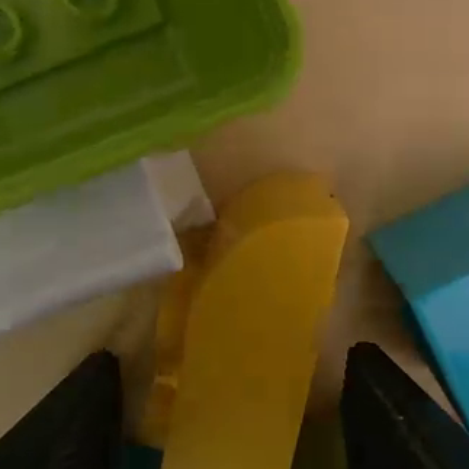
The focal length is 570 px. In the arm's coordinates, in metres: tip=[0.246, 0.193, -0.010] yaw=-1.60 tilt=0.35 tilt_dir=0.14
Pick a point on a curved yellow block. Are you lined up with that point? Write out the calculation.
Curved yellow block: at (256, 327)
Where the gripper would land: (234, 378)
Error right in the image ≈ 0.004 m
Error up in the image ≈ 0.013 m
Image right, in the arm's axes = (cos(yaw), sin(yaw)) = (cos(-1.60), sin(-1.60)) = (-0.029, -1.000)
Image up, in the arm's axes = (-sin(yaw), cos(yaw)) = (1.000, -0.029)
Move = error right × image right + error up × image up = 0.004 × (-0.029, -1.000) + 0.013 × (1.000, -0.029) = (0.013, -0.004) m
Target = tip + move = (0.246, 0.193) + (0.013, -0.004) = (0.259, 0.189) m
Distance to move = √(0.013² + (-0.004)²) = 0.014 m
Lined up (within 0.02 m)? 0.014 < 0.02, so yes
